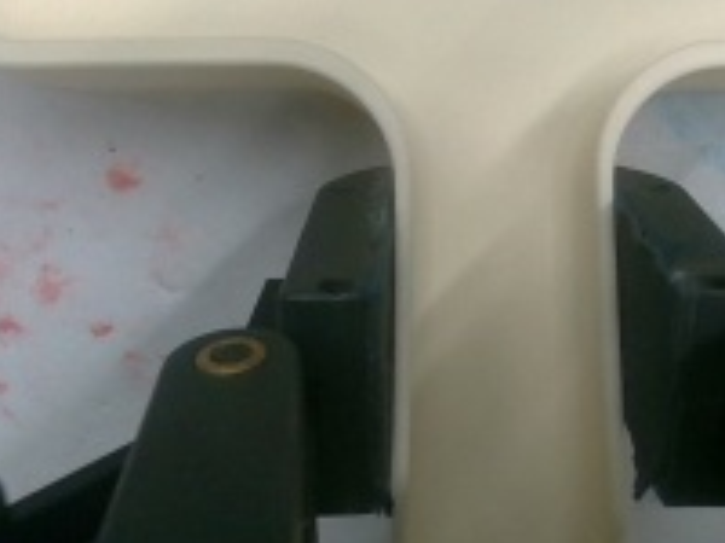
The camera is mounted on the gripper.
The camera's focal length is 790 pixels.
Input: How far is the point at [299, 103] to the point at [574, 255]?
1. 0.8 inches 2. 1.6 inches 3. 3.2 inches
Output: 2
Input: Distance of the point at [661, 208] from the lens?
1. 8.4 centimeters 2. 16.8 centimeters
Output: 1
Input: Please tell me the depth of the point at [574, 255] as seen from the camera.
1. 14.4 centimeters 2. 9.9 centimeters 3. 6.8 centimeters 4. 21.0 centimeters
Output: 2
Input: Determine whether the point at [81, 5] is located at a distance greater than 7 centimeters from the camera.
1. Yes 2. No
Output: 1
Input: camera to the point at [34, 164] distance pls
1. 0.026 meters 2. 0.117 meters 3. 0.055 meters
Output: 2
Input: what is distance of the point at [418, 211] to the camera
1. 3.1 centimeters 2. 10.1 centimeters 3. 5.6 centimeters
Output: 2
